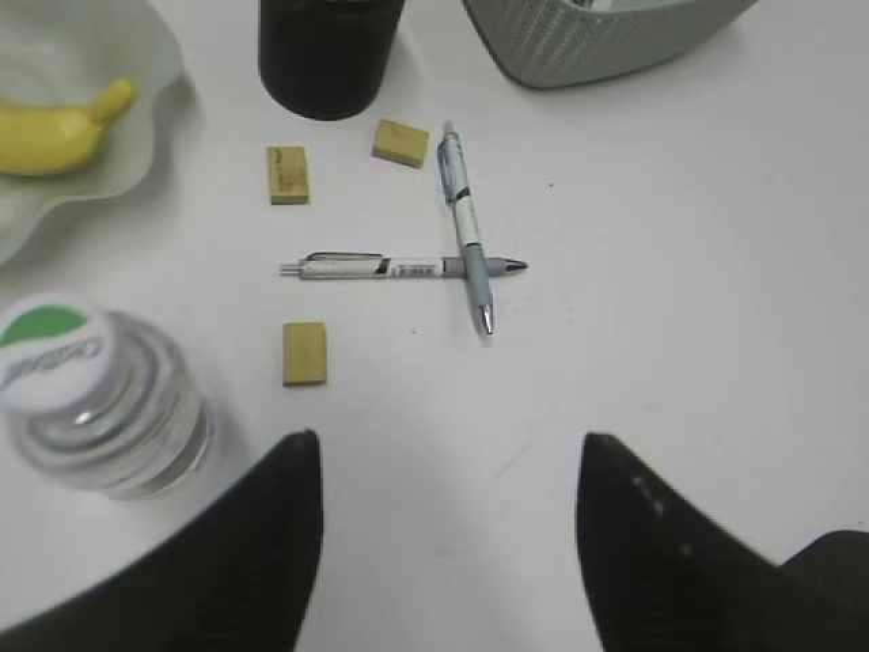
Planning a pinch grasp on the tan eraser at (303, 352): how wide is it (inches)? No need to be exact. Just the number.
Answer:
1
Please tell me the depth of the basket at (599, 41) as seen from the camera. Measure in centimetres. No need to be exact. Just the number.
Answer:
40
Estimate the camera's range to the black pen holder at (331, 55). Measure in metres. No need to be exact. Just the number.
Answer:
0.36
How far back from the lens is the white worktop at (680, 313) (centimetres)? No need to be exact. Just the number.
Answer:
43
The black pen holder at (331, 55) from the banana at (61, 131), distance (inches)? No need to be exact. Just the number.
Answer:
6
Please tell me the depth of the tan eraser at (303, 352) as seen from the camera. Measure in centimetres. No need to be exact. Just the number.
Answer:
35
